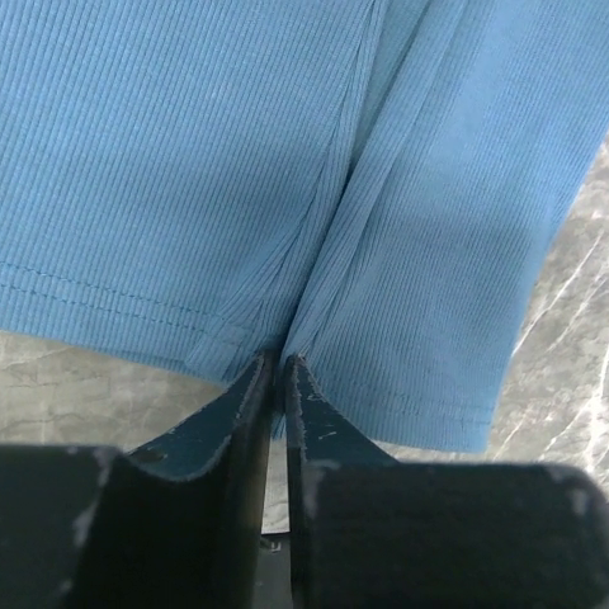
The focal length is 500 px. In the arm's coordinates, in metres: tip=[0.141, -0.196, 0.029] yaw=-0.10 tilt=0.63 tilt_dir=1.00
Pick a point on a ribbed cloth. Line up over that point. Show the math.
Ribbed cloth: pixel (183, 187)
Going straight down, the gripper lands at: (273, 358)
Gap right in the image ≈ -0.024 m
Gap up in the image ≈ 0.052 m
Image right, in the arm's axes = (cos(yaw), sin(yaw)) = (cos(-0.10), sin(-0.10)) = (0.995, -0.100)
Image up, in the arm's axes = (-sin(yaw), cos(yaw)) = (0.100, 0.995)
Move = gap right × image right + gap up × image up = -0.024 × (0.995, -0.100) + 0.052 × (0.100, 0.995) = (-0.019, 0.054) m
Goal = tip + move = (0.141, -0.196) + (-0.019, 0.054) = (0.122, -0.142) m
Distance to move = √((-0.019)² + 0.054²) = 0.057 m
Lined up already (within 0.02 m)? 0.057 ≥ 0.02, so no
